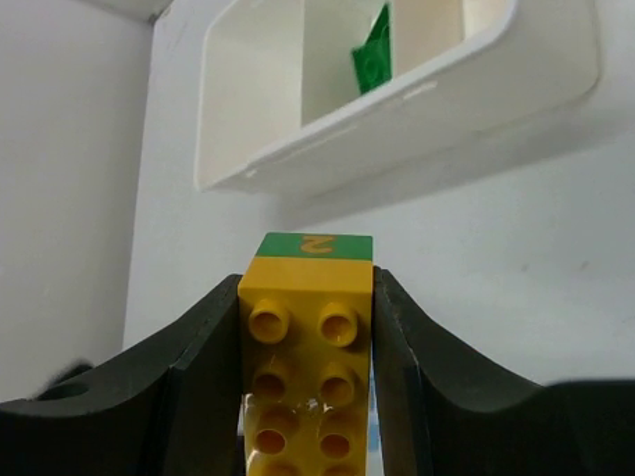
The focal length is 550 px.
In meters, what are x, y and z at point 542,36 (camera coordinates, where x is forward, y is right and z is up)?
(0.214, 0.091, 0.081)

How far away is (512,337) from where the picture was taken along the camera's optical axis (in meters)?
0.287

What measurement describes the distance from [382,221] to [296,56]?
181 millimetres

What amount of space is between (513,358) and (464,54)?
0.160 meters

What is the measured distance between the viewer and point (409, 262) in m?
0.354

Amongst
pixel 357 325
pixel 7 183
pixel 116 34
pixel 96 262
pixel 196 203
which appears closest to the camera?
pixel 357 325

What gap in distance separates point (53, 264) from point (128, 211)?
14.1 centimetres

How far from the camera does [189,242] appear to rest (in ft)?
2.131

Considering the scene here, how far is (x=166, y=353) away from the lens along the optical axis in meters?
0.092

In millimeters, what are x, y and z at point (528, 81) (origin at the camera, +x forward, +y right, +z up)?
(244, 96, 71)

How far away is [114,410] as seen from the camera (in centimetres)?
6.1

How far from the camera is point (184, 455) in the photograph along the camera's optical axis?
82 millimetres

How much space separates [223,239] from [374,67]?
28.7 centimetres

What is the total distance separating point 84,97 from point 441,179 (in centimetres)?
73.1

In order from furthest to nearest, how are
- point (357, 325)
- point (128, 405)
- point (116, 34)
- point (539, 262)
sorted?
point (116, 34)
point (539, 262)
point (357, 325)
point (128, 405)

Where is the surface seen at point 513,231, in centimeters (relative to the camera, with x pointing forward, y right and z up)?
(29.3, 10.6, 0.4)

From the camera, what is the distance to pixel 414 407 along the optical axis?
0.070 metres

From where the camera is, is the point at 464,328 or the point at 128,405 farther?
the point at 464,328

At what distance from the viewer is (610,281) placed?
248 mm

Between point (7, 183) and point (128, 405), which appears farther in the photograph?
point (7, 183)

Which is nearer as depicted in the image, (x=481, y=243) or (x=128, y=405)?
(x=128, y=405)

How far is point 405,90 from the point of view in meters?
0.243

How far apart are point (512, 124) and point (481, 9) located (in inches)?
3.06
